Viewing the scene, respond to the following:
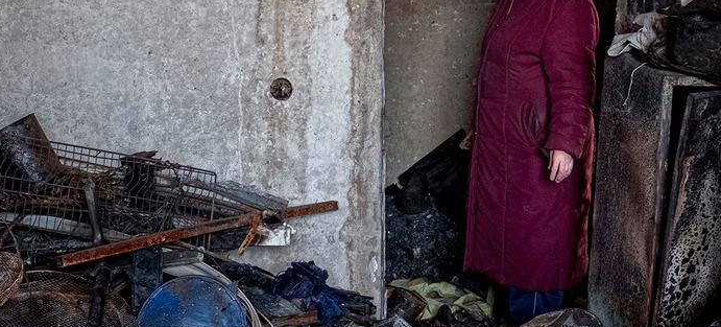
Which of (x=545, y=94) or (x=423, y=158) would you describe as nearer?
(x=545, y=94)

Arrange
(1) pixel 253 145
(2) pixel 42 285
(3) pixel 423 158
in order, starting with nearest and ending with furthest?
(2) pixel 42 285
(1) pixel 253 145
(3) pixel 423 158

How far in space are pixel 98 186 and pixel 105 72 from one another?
614mm

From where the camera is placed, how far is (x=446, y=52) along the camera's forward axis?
236 inches

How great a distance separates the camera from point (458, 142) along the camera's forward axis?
5.90 meters

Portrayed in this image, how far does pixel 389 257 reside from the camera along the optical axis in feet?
18.4

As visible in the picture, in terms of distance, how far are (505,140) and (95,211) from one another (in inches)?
76.3

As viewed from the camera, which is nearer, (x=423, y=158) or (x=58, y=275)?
(x=58, y=275)

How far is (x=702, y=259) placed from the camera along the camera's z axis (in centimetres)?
411

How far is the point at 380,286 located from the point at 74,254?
158 centimetres

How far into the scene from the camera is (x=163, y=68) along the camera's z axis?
15.3ft

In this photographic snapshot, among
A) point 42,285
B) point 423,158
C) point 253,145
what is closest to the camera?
point 42,285

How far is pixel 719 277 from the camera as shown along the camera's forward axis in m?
4.17

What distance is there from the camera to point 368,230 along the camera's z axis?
486 centimetres

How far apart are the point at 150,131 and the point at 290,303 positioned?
1072mm

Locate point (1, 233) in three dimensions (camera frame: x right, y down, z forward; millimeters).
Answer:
(-1490, 291, 4126)

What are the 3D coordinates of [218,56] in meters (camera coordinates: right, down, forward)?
(-0.68, -0.51, 4.67)

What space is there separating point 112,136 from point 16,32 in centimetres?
64

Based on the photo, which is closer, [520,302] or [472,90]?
[520,302]

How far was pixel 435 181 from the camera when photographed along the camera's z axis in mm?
5753

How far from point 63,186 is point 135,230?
0.35m

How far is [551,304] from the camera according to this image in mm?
4856

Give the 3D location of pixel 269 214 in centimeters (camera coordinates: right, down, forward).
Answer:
(-42, 24, 453)
